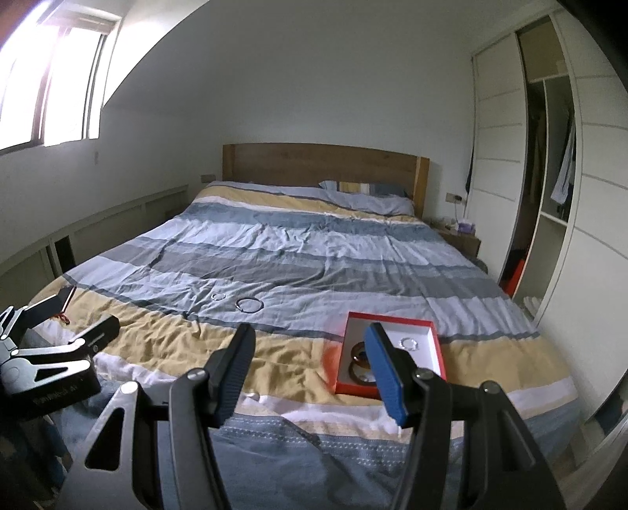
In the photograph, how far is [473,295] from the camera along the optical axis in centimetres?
66.1

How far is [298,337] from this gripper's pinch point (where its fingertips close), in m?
0.39

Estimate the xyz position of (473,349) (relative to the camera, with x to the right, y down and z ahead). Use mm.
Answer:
(383, 200, 444)

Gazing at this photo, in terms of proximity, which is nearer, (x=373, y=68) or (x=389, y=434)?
(x=389, y=434)

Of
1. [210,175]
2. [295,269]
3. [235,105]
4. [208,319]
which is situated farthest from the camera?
[210,175]

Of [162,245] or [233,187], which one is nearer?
[162,245]

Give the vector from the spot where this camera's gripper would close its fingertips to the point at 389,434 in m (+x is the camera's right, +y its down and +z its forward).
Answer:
(0.119, 0.222, 0.156)

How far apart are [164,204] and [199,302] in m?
1.76

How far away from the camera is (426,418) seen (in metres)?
0.06

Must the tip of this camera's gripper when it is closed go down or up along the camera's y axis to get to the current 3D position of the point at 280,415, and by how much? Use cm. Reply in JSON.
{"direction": "down", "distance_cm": 18.6}

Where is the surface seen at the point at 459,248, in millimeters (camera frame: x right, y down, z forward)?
(1247, -136, 1742)

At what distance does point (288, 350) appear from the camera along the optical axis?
45.3 centimetres

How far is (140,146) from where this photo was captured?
4.452 ft

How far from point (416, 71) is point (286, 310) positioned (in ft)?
7.62

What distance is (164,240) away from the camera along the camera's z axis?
94.2 centimetres

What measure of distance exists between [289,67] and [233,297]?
2128mm

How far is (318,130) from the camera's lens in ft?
6.08

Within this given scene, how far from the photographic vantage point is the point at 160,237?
3.170 feet

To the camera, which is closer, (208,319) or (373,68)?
(208,319)

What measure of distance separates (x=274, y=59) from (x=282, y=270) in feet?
6.87

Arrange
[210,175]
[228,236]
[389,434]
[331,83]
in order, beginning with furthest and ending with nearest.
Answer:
1. [210,175]
2. [331,83]
3. [228,236]
4. [389,434]

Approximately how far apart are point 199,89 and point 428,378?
2676mm

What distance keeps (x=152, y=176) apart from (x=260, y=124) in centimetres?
105.1

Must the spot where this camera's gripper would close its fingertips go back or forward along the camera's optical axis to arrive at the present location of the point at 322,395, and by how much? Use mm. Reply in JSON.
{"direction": "forward", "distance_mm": 232}

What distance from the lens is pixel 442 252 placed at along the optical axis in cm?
103.8

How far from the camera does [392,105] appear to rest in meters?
1.69

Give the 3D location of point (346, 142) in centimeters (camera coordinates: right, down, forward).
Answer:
(31.2, -104.7, 187.1)
